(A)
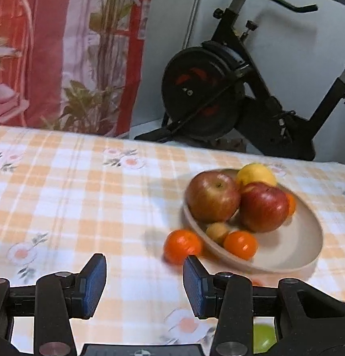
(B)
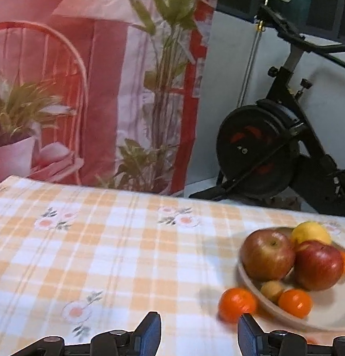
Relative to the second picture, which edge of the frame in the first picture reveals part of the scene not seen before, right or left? right
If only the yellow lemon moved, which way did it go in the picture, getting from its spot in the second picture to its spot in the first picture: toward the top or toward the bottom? toward the top
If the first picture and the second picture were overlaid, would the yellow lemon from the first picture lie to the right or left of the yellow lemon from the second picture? left
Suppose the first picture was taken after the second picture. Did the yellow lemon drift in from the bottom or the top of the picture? the bottom
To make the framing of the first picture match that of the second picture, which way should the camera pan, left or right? left
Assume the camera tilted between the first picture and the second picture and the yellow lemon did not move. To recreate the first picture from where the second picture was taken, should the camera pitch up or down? down
